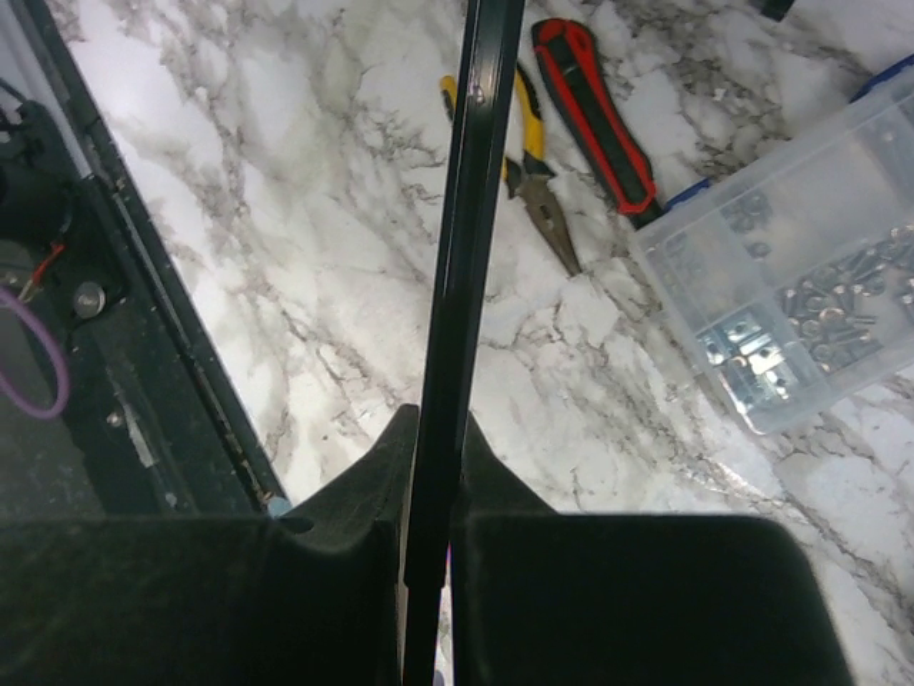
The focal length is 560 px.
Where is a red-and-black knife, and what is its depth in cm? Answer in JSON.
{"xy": [563, 42], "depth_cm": 36.1}
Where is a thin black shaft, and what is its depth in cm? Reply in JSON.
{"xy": [493, 20], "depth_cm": 9.1}
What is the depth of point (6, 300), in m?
0.478
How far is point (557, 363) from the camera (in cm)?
37.3
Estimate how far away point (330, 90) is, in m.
0.420
